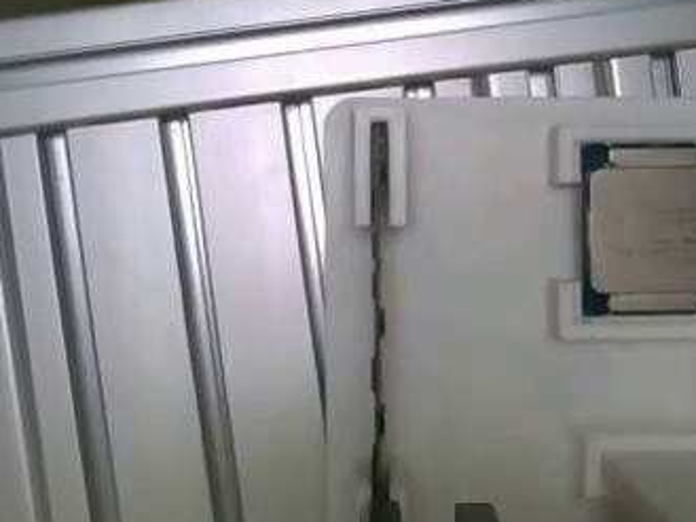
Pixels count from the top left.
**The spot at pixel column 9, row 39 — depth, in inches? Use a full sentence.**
Looking through the camera, the spot at pixel column 9, row 39 is about 10.4in away.

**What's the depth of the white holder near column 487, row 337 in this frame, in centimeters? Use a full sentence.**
The depth of the white holder near column 487, row 337 is 26.1cm.

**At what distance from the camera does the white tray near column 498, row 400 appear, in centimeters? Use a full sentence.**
The white tray near column 498, row 400 appears at a camera distance of 26.2cm.

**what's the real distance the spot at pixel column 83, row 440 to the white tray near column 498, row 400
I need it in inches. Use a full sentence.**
Taking depth into account, the spot at pixel column 83, row 440 and the white tray near column 498, row 400 are 5.3in apart.

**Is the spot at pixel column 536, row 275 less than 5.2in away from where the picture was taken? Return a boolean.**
false

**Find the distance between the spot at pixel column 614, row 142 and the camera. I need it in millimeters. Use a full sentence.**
The estimated depth of the spot at pixel column 614, row 142 from the camera is 248mm.

